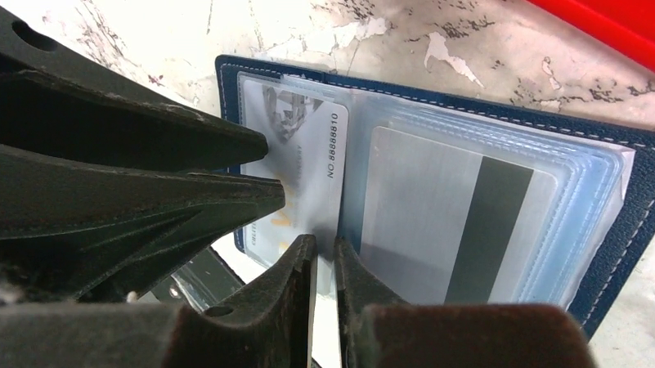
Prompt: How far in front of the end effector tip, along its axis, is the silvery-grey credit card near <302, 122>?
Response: roughly 3.0 cm

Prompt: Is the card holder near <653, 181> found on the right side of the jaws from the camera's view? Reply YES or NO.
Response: YES

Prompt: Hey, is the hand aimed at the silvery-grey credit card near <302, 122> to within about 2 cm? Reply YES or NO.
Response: NO

